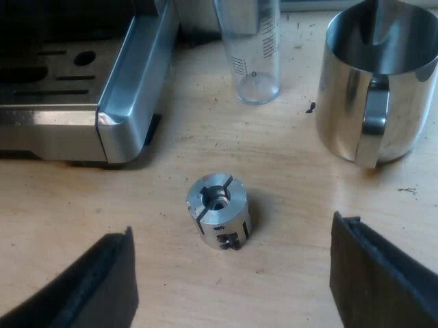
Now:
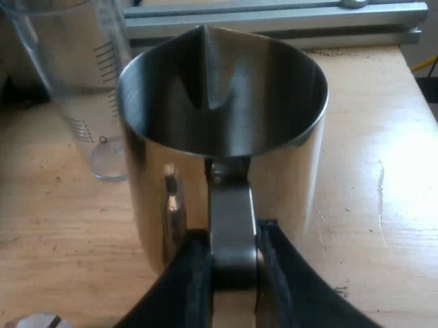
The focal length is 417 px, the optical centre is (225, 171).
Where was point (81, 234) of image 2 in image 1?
[232, 138]
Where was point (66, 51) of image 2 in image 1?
[243, 14]
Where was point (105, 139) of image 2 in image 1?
[255, 74]
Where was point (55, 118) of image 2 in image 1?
[211, 56]
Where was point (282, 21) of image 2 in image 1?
out of view
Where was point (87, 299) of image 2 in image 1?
[237, 177]
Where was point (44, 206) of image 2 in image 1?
[208, 117]
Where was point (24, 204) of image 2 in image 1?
[195, 115]
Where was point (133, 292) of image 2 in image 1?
[266, 176]
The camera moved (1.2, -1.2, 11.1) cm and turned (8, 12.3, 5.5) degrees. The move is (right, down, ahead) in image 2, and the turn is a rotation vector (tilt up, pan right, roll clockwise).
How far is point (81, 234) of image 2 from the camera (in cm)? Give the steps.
In image 1: (232, 138)
Lens distortion: small
Without the rotation = (232, 138) rotated by (-8, -12.3, -5.5) degrees = (141, 200)
Shift in x = 141 - 81 = 60 px
Pixels from centre = 141 - 225 = -84 px
Depth = (focal length * move right - pixels from centre * move ahead) / shift = (417 * 1.2 - (-84) * 11.1) / 60 = (500.4 - (-932.4)) / 60 = 1432.8 / 60 = 23.9 cm
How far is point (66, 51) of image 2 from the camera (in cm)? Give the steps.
In image 1: (243, 14)
Lens distortion: small
Without the rotation = (243, 14) rotated by (-8, -12.3, -5.5) degrees = (142, 79)
Shift in x = 142 - 66 = 76 px
Pixels from centre = 142 - 225 = -83 px
Depth = (focal length * move right - pixels from centre * move ahead) / shift = (417 * 1.2 - (-83) * 11.1) / 76 = (500.4 - (-921.3)) / 76 = 1421.7 / 76 = 18.7 cm
